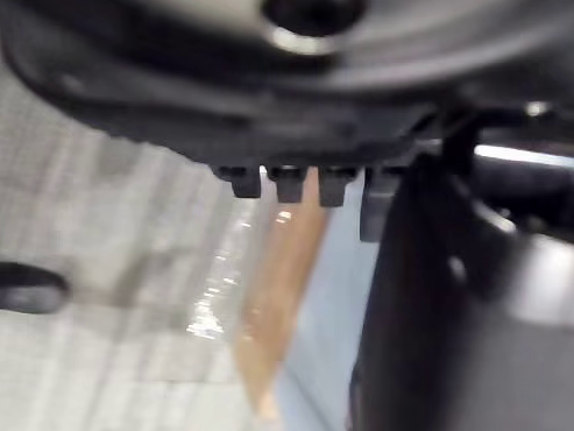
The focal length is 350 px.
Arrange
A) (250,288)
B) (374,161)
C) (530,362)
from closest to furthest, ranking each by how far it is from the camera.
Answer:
(530,362) → (374,161) → (250,288)

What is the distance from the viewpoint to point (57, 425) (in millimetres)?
701

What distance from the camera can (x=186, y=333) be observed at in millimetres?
763

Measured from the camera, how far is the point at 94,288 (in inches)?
25.57

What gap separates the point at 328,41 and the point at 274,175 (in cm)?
8.2

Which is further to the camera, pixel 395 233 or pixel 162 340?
pixel 162 340

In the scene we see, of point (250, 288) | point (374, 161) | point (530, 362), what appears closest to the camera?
point (530, 362)

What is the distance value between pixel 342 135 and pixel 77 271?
0.691m

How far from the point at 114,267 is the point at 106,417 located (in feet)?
1.110

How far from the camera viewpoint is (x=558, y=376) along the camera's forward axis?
43 millimetres

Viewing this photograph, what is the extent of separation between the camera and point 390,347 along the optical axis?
60 mm

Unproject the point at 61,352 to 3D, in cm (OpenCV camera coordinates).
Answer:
(-40.6, 24.7, 66.0)

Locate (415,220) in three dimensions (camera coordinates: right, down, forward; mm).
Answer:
(21, 1, 55)

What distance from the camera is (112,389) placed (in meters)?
0.727

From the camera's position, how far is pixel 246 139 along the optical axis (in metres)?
0.062

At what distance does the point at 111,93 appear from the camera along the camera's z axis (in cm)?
5.4

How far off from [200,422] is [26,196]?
652 millimetres

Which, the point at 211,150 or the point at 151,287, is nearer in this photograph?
the point at 211,150

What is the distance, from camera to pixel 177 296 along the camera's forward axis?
725 mm

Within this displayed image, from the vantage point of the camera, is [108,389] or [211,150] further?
[108,389]

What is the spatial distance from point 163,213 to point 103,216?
96 mm

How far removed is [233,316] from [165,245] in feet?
0.616

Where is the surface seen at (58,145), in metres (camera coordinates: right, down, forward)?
(-0.352, -0.109, 0.563)
